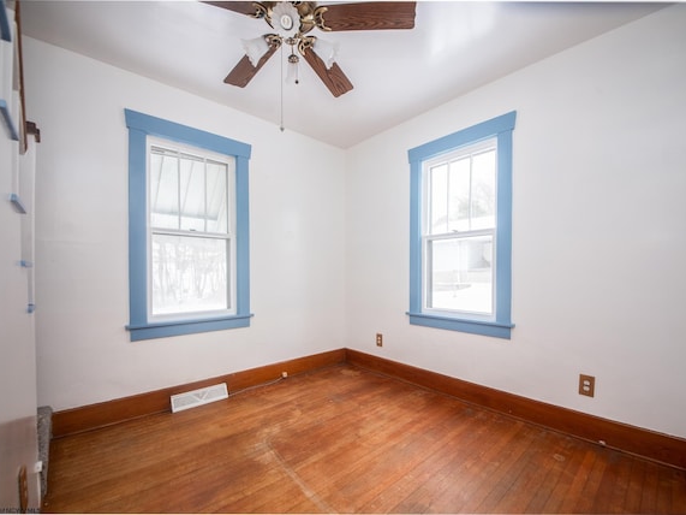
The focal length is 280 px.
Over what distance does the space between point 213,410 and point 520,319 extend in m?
2.52

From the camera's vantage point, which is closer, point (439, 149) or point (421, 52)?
point (421, 52)

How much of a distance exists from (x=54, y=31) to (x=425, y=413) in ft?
12.0

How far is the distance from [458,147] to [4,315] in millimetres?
2862

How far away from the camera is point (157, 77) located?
91.1 inches

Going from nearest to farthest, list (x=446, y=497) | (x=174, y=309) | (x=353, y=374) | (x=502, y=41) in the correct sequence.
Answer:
1. (x=446, y=497)
2. (x=502, y=41)
3. (x=174, y=309)
4. (x=353, y=374)

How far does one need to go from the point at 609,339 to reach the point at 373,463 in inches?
65.4

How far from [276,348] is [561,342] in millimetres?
2480

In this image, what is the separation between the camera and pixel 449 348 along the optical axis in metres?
2.53

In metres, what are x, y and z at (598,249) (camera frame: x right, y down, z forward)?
(1.67, -0.05, 1.78)

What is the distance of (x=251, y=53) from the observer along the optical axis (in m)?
1.61

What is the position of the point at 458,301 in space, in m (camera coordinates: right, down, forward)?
(1.08, 0.41, 2.60)

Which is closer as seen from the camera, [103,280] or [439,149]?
[103,280]

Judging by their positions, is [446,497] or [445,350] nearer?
[446,497]

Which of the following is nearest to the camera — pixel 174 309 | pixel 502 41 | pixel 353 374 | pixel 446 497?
pixel 446 497

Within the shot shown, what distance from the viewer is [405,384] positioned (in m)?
2.78

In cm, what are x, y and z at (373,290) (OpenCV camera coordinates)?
(36, 38, 327)

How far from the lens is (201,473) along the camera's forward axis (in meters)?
1.59

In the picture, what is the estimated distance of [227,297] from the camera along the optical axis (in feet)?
9.17

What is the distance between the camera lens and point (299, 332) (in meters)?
3.17

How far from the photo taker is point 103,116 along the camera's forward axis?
2.15 metres

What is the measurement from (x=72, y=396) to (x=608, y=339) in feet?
11.7

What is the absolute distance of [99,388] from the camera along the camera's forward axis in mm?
2093
